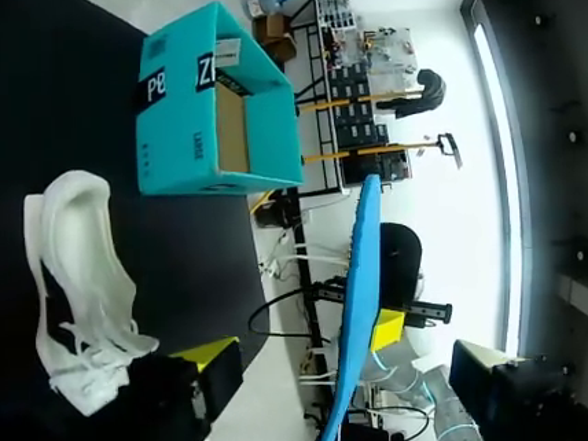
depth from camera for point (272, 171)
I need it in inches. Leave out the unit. 29.9
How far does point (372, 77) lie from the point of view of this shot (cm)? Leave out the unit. 285.5
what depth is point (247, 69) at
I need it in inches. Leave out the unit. 23.7
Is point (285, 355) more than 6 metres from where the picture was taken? No.
